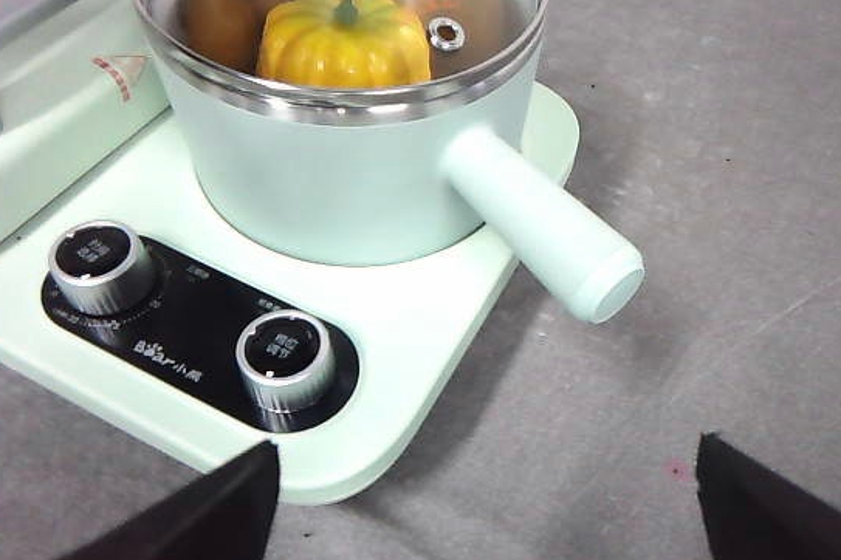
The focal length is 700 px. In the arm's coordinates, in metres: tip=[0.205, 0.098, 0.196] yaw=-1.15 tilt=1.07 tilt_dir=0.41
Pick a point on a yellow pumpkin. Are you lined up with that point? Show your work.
Yellow pumpkin: at (346, 37)
Spot straight below the gripper: below the picture
Gap right in the picture ≈ -0.063 m
Gap up in the picture ≈ 0.230 m
Picture right, in the arm's axes = (cos(yaw), sin(yaw)) = (cos(-1.15), sin(-1.15)) = (0.408, -0.913)
Picture up, in the arm's axes = (-sin(yaw), cos(yaw)) = (0.913, 0.408)
Move = gap right × picture right + gap up × picture up = -0.063 × (0.408, -0.913) + 0.230 × (0.913, 0.408) = (0.184, 0.151) m
Target = tip + move = (0.205, 0.098) + (0.184, 0.151) = (0.389, 0.249) m
Length of the move = √(0.184² + 0.151²) = 0.238 m
Lined up (within 0.02 m)? 0.238 ≥ 0.02, so no
